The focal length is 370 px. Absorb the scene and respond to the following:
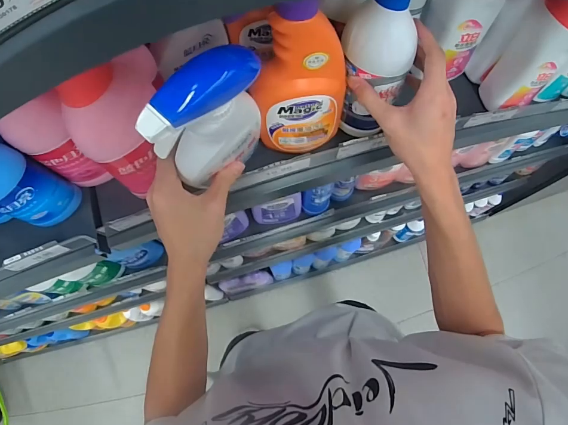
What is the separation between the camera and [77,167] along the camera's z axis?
0.381 meters

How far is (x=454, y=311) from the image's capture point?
39.1 centimetres

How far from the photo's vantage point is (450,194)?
13.35 inches

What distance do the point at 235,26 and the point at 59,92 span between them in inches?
9.01

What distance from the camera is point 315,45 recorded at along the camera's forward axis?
28.8 cm

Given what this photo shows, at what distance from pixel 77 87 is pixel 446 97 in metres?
0.313

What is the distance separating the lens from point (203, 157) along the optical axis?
1.023 ft

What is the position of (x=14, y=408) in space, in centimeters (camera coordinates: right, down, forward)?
(-146.3, 103.6, 138.6)

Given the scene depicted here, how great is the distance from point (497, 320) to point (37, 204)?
569 mm

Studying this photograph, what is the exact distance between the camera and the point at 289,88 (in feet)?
1.156

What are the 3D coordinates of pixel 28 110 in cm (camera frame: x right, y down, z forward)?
(-20.9, -9.8, 24.8)

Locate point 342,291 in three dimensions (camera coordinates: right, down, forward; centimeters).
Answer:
(26.6, 34.8, 160.7)

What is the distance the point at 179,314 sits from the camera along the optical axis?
0.365 m

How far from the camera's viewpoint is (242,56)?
228 millimetres

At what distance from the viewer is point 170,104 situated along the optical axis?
19.9 cm
